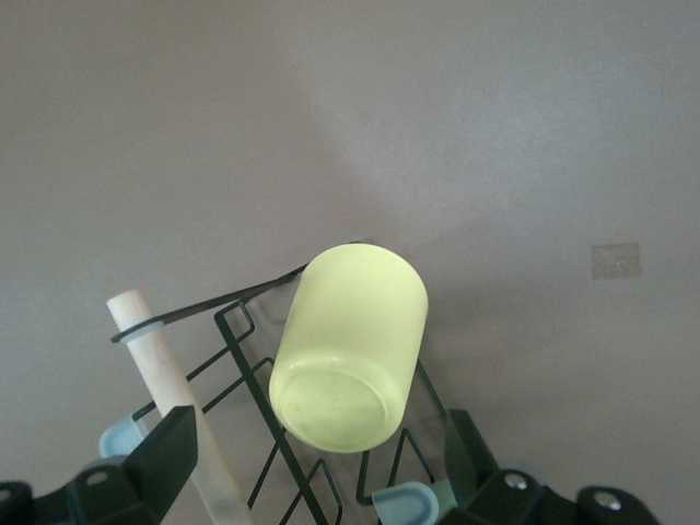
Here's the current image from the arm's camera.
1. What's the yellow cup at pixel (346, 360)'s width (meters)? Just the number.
0.059
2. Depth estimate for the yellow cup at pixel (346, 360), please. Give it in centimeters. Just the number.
16.5
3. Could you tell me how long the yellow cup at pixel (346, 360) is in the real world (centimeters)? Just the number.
9.5
